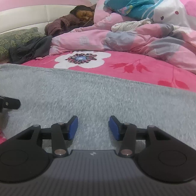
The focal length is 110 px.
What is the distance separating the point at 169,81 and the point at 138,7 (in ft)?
1.709

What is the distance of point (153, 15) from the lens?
16.57 inches

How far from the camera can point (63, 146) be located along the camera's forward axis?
0.063 meters

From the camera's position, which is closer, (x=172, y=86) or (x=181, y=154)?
(x=181, y=154)

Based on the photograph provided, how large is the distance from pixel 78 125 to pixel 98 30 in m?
0.516

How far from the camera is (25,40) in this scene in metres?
0.493

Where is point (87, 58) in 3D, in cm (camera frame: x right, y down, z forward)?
(-4.0, -15.9, 43.8)

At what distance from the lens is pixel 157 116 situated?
0.160 metres

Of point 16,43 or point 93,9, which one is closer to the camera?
point 16,43

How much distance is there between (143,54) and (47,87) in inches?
18.18

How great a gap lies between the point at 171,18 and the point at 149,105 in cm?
53.4

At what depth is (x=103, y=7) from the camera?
0.642m

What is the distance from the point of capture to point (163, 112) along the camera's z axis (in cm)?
16.4

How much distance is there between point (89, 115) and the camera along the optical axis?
165 mm

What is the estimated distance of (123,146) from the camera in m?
0.064

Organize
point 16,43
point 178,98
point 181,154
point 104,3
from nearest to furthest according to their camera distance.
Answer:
point 181,154 → point 178,98 → point 16,43 → point 104,3

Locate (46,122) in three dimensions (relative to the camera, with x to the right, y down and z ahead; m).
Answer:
(-0.075, 0.036, 0.150)

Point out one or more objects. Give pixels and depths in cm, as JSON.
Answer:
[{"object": "green patterned pillow", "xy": [2, 45], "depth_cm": 39.2}, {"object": "pink quilt", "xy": [136, 38], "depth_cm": 47.6}]
